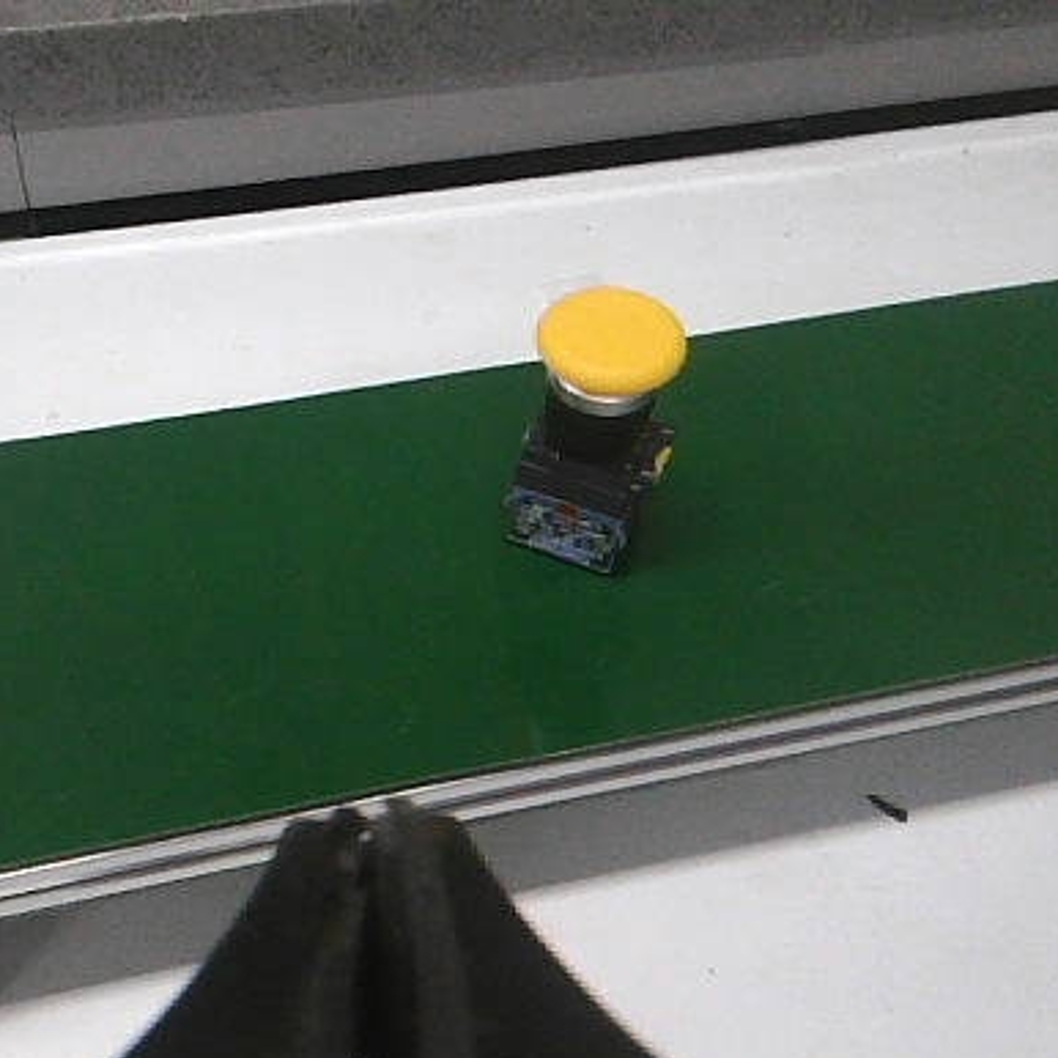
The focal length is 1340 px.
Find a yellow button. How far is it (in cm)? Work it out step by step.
Position in the image: (607, 341)
Opposite edges: (538, 341), (683, 341)
Size in the image = 683 - 538 = 145 px
Actual size ≈ 3.5 cm
Distance from the camera = focal length * actual size / size in the image = 1340 * 3.5 / 145 = 32.3 cm
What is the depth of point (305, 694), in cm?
35.9
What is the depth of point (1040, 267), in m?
0.595
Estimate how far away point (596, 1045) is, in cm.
8.1
